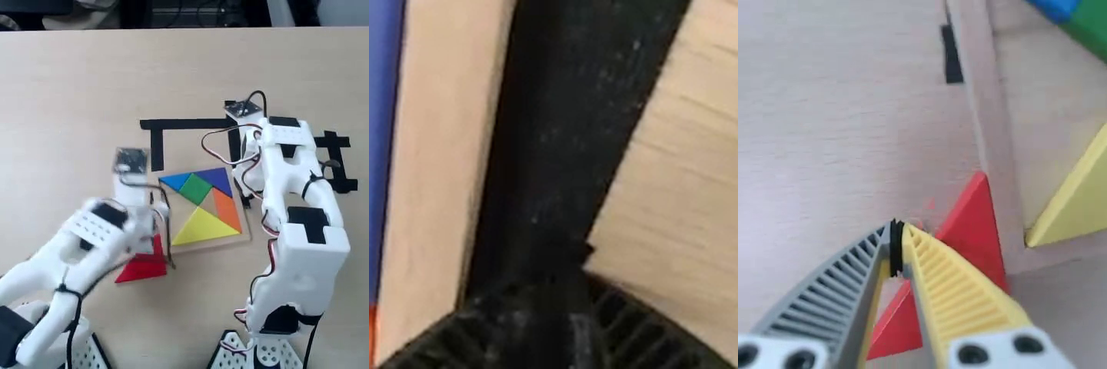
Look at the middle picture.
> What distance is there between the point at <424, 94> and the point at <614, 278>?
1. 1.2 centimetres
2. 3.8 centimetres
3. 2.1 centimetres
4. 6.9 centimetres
2. 3.8 centimetres
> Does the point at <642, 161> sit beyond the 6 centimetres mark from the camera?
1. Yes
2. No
1. Yes
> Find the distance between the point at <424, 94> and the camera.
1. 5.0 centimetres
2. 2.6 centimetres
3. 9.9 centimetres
3. 9.9 centimetres
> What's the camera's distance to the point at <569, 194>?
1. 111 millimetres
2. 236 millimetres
1. 111 millimetres
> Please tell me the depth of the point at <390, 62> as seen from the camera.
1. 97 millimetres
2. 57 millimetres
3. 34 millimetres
1. 97 millimetres
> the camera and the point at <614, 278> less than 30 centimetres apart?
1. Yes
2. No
1. Yes
